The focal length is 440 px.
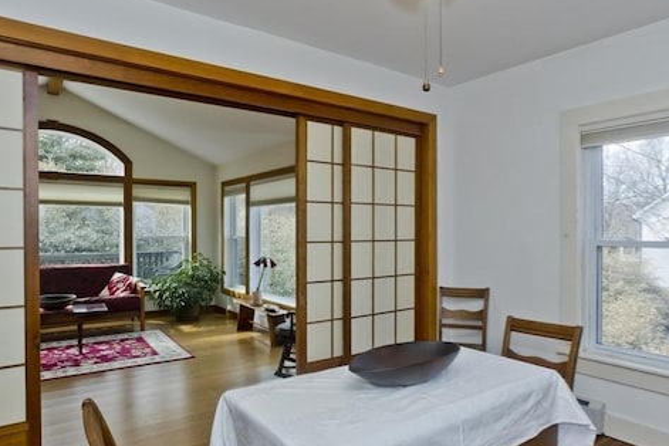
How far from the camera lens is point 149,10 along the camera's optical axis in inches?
97.9

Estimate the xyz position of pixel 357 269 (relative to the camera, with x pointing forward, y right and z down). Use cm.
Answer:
(335, 18, 36)

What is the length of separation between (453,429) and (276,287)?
5.33 metres

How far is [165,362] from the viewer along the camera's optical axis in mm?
4629

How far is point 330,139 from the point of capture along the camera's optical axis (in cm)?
324

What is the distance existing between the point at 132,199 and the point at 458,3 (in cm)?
630

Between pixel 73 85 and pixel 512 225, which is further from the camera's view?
pixel 73 85

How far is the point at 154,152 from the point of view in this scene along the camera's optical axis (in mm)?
7544

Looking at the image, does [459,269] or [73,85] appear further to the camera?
[73,85]

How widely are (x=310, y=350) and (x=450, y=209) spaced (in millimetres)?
1694

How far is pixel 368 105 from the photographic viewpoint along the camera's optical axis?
3259 mm

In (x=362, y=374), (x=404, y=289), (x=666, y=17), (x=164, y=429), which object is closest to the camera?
(x=362, y=374)

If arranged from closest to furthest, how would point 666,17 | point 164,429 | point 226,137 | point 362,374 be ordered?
point 362,374 < point 666,17 < point 164,429 < point 226,137

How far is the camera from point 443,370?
165cm

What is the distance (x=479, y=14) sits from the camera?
255cm

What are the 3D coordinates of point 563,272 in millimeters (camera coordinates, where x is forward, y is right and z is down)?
(2960, 1594, 342)

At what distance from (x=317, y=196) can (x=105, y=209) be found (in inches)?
207

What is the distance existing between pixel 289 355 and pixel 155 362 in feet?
4.70

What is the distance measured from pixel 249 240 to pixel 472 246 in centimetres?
421

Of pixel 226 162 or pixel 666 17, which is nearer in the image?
pixel 666 17

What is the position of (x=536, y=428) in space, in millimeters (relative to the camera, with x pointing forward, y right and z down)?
(1569, 758, 770)

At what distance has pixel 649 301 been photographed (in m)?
2.64

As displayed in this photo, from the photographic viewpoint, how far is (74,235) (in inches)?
275
